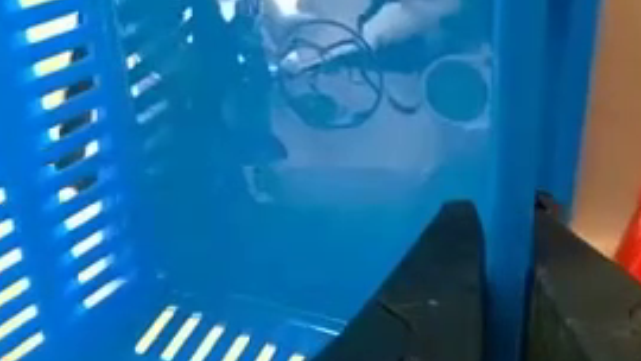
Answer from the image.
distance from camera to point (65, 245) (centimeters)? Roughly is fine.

21 centimetres

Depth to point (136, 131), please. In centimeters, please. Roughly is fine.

22 centimetres

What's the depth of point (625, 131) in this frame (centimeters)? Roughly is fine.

18 centimetres

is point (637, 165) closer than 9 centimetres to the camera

no

